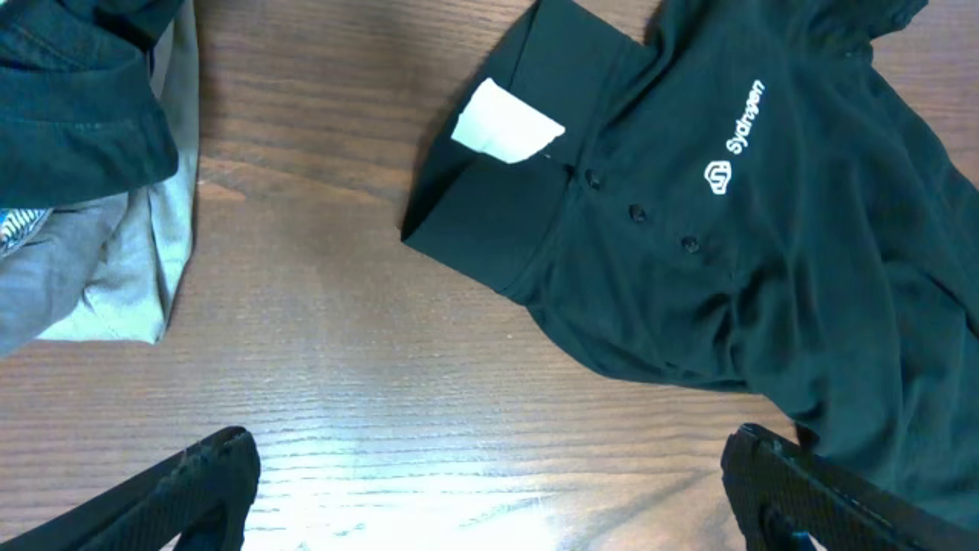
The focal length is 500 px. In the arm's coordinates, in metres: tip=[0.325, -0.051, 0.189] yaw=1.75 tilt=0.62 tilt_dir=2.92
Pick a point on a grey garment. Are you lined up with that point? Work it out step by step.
Grey garment: at (124, 306)
Spot straight below the gripper: (398, 369)
Gap right in the image: about -0.131 m
Gap up in the image: about 0.032 m
Image right, in the arm's axes = (cos(yaw), sin(yaw)) = (cos(1.75), sin(1.75)) = (-0.178, 0.984)
Image up, in the arm's axes = (-sin(yaw), cos(yaw)) = (-0.984, -0.178)
Move = gap right * image right + gap up * image up = -0.131 * (-0.178, 0.984) + 0.032 * (-0.984, -0.178) = (-0.008, -0.135) m
Target = tip + move = (0.325, -0.051) + (-0.008, -0.135) = (0.317, -0.186) m
Length of the move = sqrt((-0.008)^2 + (-0.135)^2) = 0.135 m
Lined up (within 0.02 m)? 0.135 >= 0.02, so no
